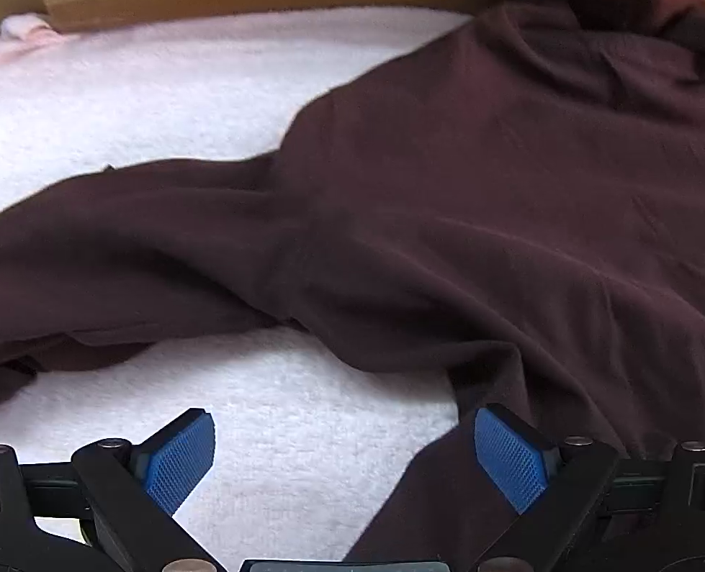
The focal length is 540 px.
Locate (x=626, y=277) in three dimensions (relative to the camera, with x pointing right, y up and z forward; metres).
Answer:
(0.124, 0.004, 0.223)

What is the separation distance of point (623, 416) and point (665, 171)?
0.469 feet

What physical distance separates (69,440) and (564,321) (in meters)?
0.203

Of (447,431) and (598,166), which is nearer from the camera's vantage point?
(447,431)

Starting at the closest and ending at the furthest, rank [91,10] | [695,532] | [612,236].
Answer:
[695,532]
[612,236]
[91,10]

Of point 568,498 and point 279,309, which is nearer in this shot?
point 568,498

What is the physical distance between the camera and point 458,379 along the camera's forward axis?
20.5cm

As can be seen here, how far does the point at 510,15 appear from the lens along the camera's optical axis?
0.865 ft

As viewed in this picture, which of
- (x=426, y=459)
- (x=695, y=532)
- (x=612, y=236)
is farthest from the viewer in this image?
(x=612, y=236)

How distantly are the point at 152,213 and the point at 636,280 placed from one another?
20.8cm

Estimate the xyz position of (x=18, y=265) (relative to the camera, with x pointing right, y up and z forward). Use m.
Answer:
(-0.120, 0.008, 0.169)

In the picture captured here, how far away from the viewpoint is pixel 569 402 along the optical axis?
19.2 cm

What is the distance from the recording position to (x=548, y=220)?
0.765 feet

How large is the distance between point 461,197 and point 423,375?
81 millimetres

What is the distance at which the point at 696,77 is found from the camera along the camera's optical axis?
26.6 centimetres

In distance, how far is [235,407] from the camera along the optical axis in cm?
19.5

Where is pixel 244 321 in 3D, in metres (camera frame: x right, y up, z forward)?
(-0.041, -0.013, 0.204)

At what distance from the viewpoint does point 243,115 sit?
0.264m

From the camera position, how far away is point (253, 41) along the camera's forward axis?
0.939ft

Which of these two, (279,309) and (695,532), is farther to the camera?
(279,309)

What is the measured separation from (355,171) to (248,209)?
5.1 centimetres

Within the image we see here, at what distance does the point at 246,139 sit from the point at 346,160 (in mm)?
60

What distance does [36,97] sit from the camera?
26.3cm
